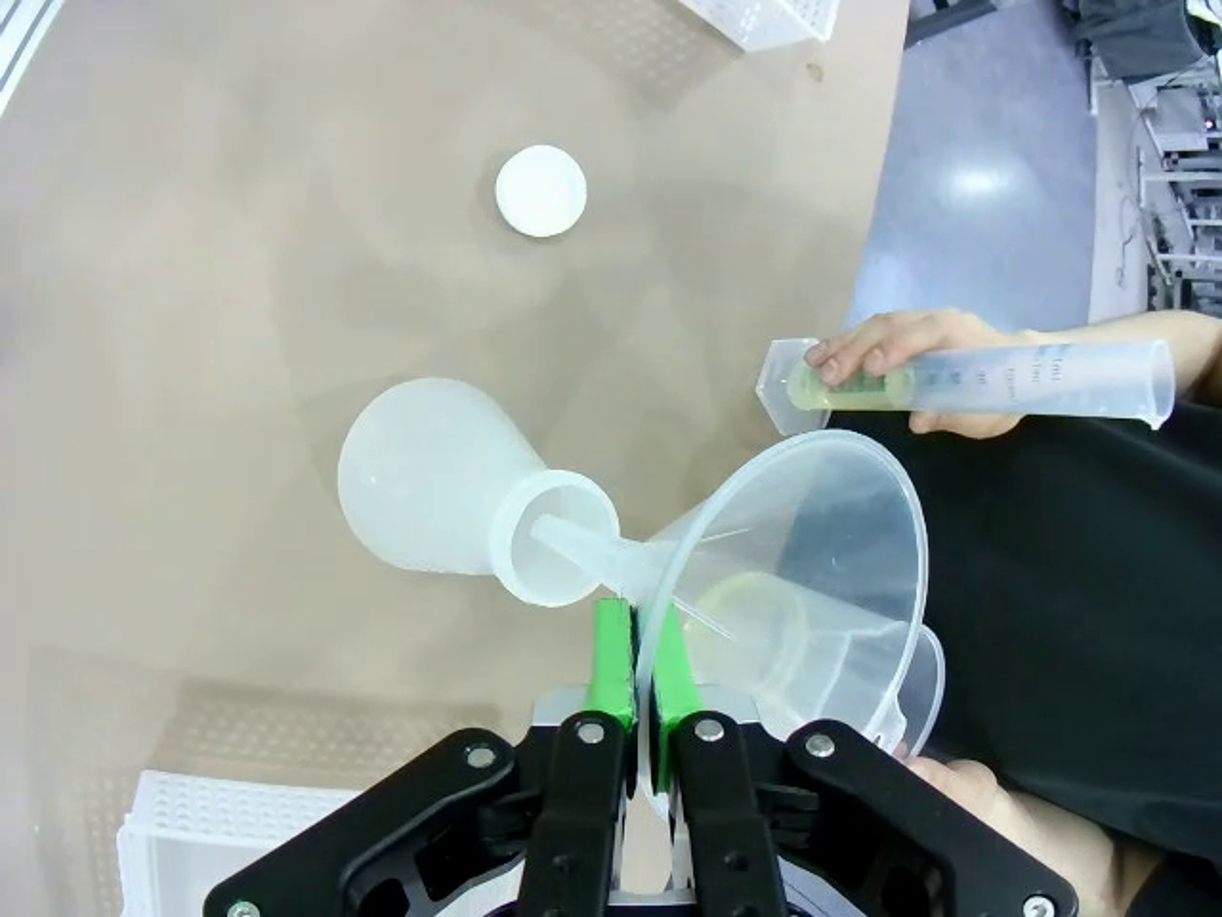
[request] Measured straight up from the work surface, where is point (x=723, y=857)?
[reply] Its height is 321 mm.
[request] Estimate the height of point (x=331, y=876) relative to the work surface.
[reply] Its height is 300 mm.
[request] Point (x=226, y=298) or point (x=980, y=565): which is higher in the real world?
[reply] Point (x=980, y=565) is higher.
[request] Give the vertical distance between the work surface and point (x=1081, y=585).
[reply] Its height is 218 mm.
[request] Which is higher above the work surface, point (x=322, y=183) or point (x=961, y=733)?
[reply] It's point (x=961, y=733).
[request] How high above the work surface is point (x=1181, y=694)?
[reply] Its height is 307 mm.
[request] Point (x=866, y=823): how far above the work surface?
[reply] It's 324 mm up.
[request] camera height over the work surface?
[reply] It's 371 mm up.
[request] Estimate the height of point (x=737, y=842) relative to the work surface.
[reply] It's 321 mm up.
